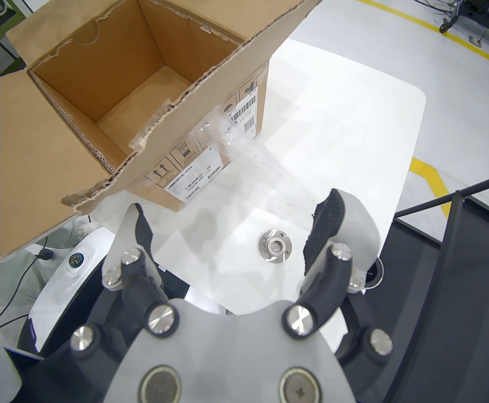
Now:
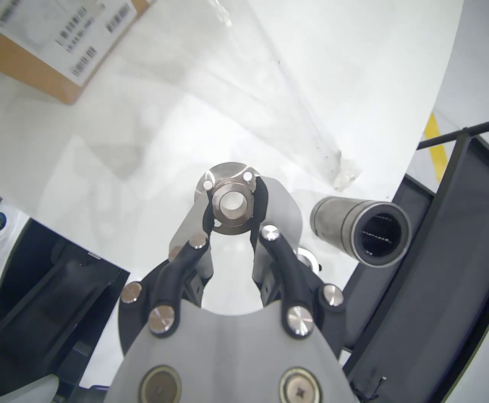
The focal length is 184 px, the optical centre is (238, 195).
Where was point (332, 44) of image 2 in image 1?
[331, 157]
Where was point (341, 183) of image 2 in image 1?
hidden
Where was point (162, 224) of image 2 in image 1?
[231, 263]
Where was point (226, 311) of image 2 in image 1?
hidden
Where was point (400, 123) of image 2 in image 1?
[379, 201]
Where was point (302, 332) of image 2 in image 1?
on the gripper
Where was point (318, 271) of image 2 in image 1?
hidden
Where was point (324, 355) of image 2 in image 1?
on the gripper
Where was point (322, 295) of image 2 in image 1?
on the gripper
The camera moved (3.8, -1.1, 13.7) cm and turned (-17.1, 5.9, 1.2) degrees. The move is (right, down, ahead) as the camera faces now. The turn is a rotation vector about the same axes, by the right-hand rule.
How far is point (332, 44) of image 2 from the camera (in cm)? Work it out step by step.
In image 1: (331, 157)
Lens distortion: too large to triangulate
Depth by eye ≈ 19.1 cm
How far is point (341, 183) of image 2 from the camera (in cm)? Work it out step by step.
In image 1: hidden, so can't triangulate
Depth by eye ≈ 19.9 cm
